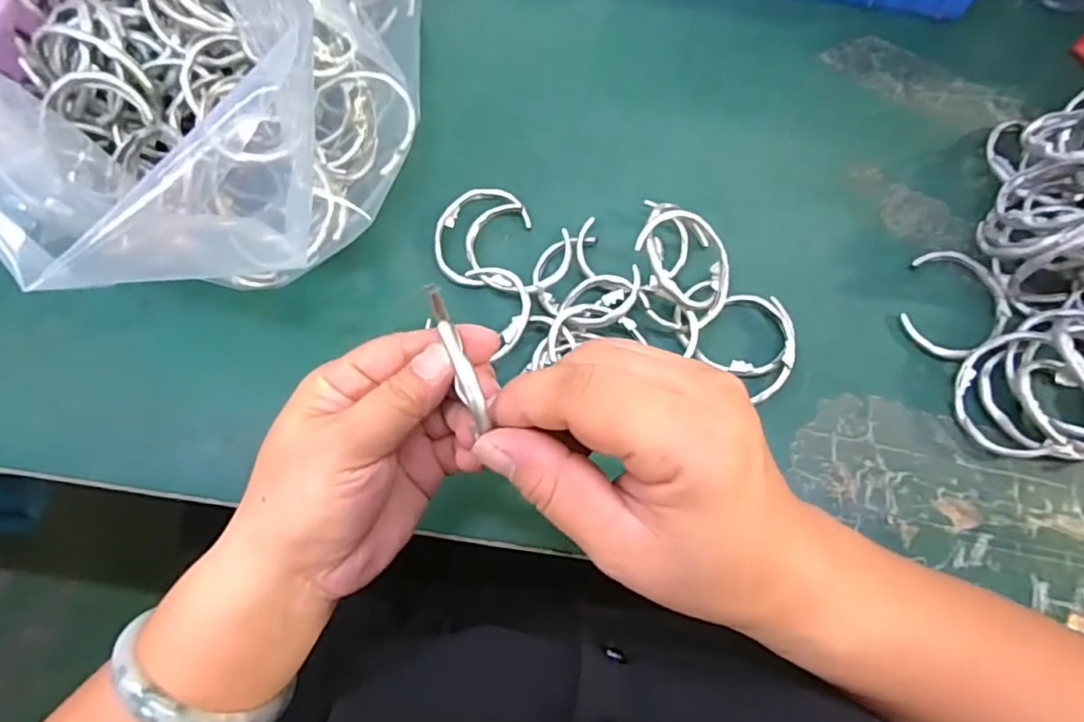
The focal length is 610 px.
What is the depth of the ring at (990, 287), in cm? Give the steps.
Opposite edges: (899, 314), (1015, 314)
Real size ≈ 6.7 cm
Size in the image = 1015 - 899 = 116 px
Depth = focal length × real size / size in the image = 610 × 6.7 / 116 = 35.2 cm
